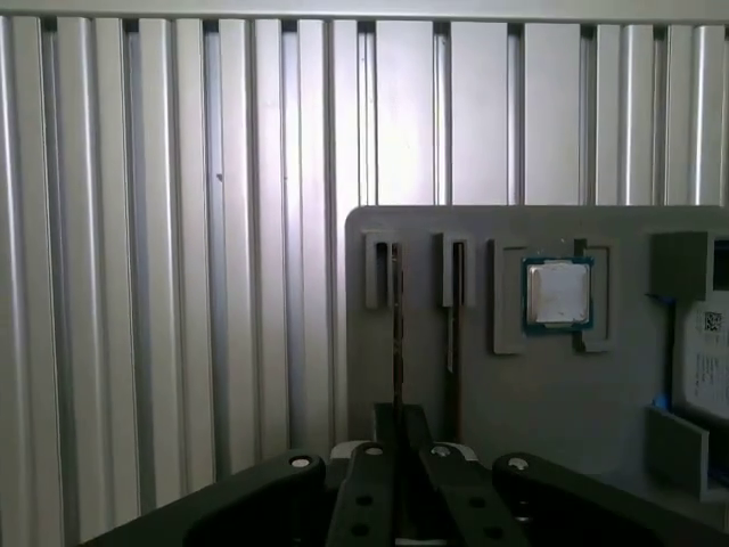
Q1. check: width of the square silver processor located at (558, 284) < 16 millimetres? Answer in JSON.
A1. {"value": false}

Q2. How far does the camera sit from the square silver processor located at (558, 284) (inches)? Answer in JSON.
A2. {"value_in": 8.7}

